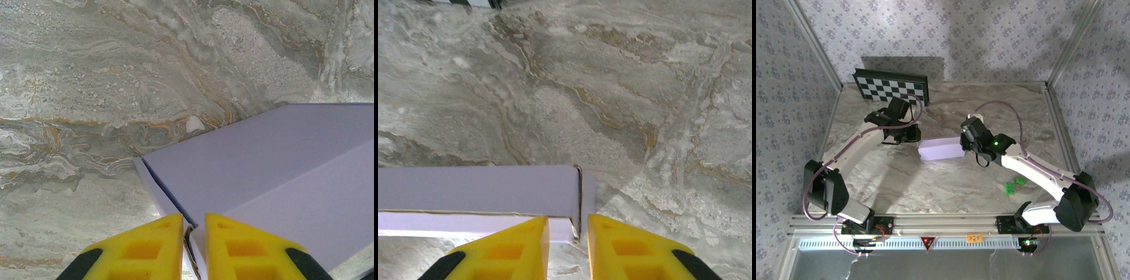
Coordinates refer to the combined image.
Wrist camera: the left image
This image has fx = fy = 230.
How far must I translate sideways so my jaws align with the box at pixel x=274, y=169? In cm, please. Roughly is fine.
5 centimetres to the right
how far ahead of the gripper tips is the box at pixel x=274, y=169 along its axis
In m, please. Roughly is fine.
0.04 metres
